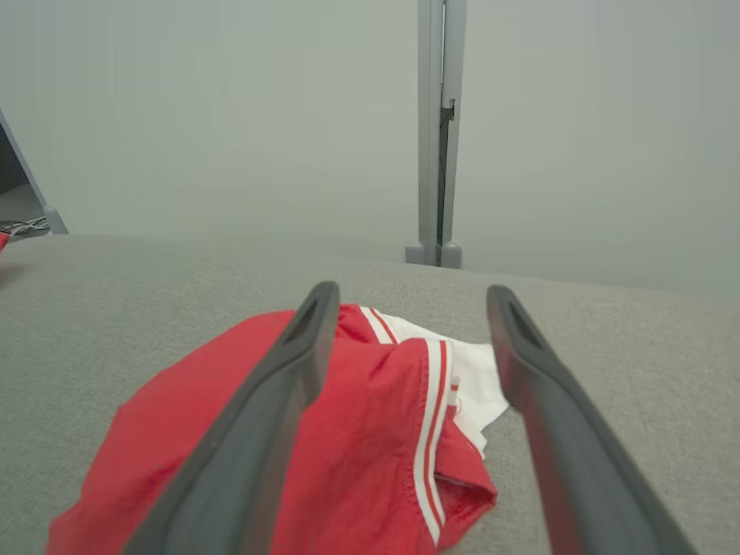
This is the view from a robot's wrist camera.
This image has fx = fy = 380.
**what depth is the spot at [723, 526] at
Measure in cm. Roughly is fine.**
Estimated at 18 centimeters.

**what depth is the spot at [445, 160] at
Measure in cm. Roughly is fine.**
Estimated at 64 centimeters.

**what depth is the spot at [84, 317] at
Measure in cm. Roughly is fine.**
Estimated at 38 centimeters.

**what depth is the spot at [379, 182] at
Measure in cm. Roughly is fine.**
Estimated at 68 centimeters.

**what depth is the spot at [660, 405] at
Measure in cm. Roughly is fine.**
Estimated at 24 centimeters.

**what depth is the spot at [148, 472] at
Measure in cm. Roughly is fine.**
Estimated at 15 centimeters.

